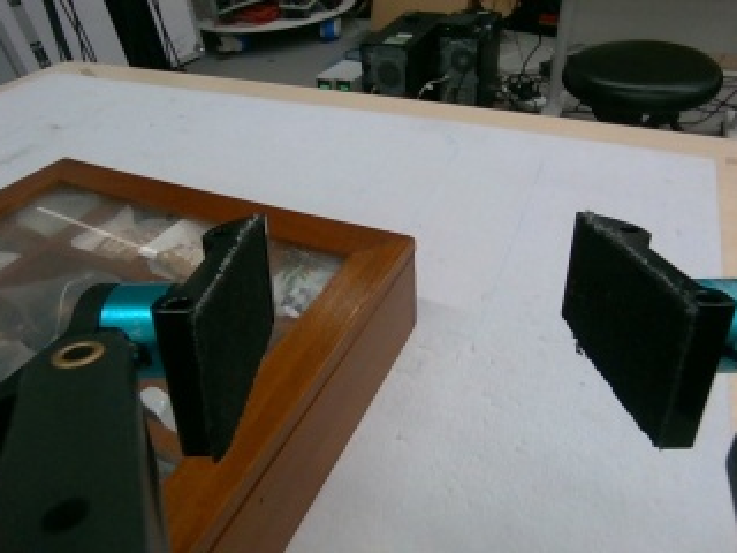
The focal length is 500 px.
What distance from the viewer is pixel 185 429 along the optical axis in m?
0.080

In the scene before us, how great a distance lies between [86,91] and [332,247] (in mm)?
537

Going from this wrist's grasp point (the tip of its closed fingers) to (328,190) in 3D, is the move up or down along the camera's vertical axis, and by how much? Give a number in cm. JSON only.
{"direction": "up", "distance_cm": 7.6}

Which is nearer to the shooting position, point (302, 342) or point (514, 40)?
point (302, 342)

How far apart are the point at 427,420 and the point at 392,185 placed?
0.211m

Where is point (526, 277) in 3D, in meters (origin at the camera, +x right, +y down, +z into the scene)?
(0.096, 0.001, 0.301)

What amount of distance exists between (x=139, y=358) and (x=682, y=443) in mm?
90

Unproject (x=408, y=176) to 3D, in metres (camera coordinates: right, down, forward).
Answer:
(0.033, -0.080, 0.401)

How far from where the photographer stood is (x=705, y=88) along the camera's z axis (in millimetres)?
953

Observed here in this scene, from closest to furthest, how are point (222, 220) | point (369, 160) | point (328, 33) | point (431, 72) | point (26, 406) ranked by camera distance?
point (26, 406) → point (222, 220) → point (369, 160) → point (431, 72) → point (328, 33)

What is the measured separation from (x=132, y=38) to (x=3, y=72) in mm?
978

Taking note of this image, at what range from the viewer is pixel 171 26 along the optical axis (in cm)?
237.9

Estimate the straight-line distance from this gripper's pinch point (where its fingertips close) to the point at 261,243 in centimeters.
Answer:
3.8

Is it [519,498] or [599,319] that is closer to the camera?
[599,319]

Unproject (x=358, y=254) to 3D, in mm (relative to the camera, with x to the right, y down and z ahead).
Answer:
(-5, -10, 236)

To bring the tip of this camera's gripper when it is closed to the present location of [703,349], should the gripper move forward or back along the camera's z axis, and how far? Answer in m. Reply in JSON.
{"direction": "back", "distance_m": 0.039}

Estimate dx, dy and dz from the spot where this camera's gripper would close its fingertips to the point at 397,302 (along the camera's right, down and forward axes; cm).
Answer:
(0.3, 0.4, 12.8)

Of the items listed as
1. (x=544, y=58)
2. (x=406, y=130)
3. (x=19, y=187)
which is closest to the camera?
(x=19, y=187)

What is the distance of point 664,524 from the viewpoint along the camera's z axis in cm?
19.4

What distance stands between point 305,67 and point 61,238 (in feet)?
7.876

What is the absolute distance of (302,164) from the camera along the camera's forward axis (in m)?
0.429

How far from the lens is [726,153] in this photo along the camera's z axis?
1.357ft

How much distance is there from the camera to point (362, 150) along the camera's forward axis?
1.437 feet

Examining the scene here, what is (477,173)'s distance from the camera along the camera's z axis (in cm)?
39.5

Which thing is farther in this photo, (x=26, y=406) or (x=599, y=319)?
(x=599, y=319)

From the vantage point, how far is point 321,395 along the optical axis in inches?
7.43

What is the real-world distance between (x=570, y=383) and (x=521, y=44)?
2.519 m
